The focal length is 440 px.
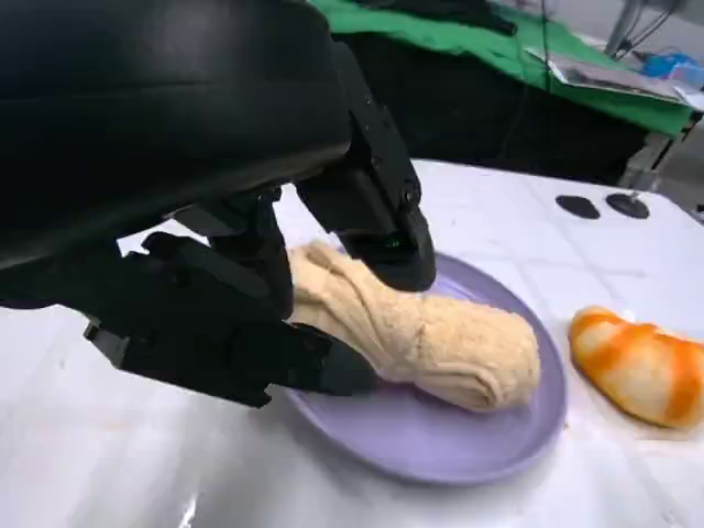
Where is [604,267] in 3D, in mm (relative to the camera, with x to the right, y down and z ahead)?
(258, 2, 451)

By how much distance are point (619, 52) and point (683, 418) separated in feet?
4.631

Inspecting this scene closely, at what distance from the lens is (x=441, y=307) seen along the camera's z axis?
248mm

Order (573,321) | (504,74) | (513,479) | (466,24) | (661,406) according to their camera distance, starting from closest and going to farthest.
1. (513,479)
2. (661,406)
3. (573,321)
4. (504,74)
5. (466,24)

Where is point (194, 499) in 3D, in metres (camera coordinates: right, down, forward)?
(-0.079, 0.114, 0.207)

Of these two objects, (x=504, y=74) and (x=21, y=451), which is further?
(x=504, y=74)

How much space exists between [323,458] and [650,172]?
943 mm

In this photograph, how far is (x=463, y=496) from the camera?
23.1 centimetres

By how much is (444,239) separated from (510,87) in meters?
0.492

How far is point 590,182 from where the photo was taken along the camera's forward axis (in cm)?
88.6

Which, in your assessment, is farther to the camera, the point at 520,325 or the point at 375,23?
the point at 375,23

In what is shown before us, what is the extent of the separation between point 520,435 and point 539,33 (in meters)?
1.163

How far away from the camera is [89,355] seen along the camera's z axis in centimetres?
26.1

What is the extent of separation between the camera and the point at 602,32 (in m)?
1.710

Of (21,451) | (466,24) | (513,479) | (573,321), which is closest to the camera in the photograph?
(21,451)

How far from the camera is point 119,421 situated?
231 millimetres

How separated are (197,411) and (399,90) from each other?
2.296ft

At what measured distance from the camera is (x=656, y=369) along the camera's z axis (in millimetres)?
290

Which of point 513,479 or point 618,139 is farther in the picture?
point 618,139

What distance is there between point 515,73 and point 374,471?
754 mm

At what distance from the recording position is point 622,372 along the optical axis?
29.8 centimetres

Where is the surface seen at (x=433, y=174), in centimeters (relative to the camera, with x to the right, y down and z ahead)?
(9.8, -11.9, 56.2)

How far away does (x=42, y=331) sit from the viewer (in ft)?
0.881
